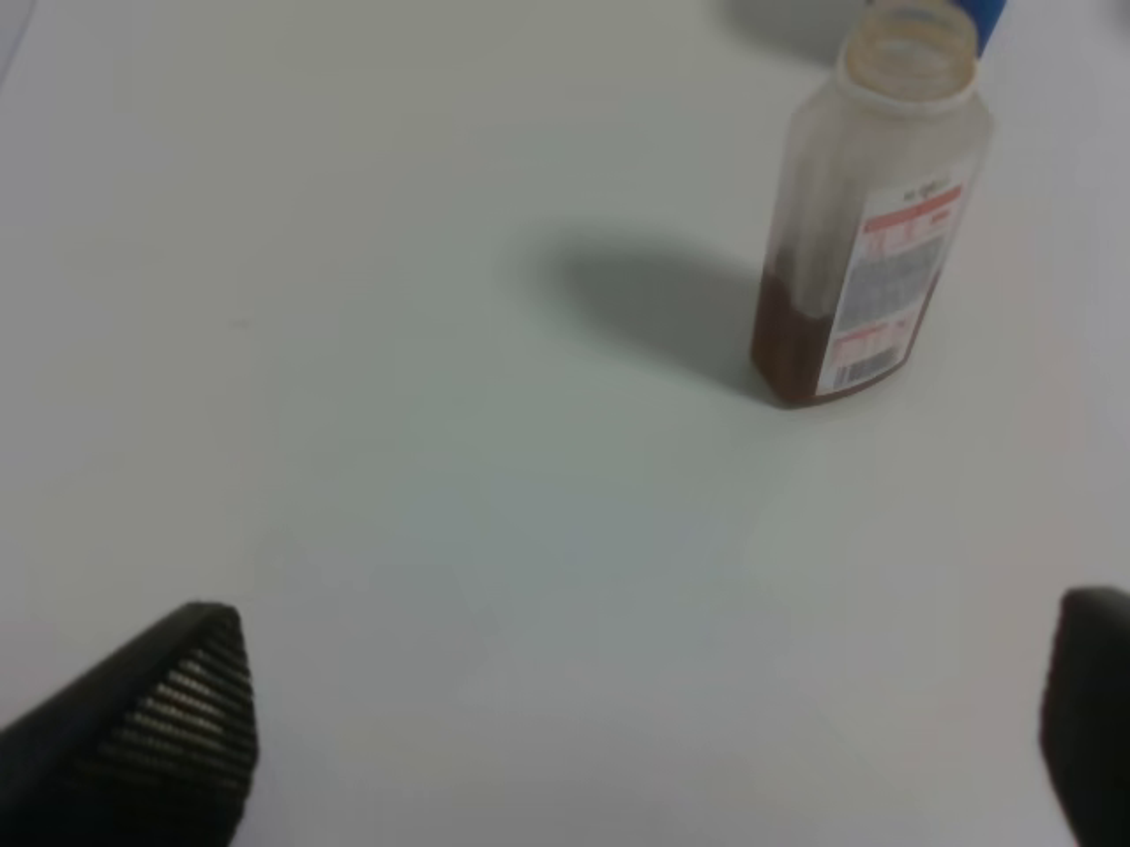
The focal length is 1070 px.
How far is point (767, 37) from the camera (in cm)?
54.3
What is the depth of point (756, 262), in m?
0.440
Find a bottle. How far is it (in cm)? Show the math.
Position in the image: (888, 145)
Edge pixels: (784, 171), (951, 234)
Apparent size = √((951 - 784)² + (234 - 171)²) = 178 px
Physical size ≈ 5.5 cm
Distance = focal length × physical size / apparent size = 1070 × 5.5 / 178 = 33.1 cm
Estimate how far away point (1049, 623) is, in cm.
33.6
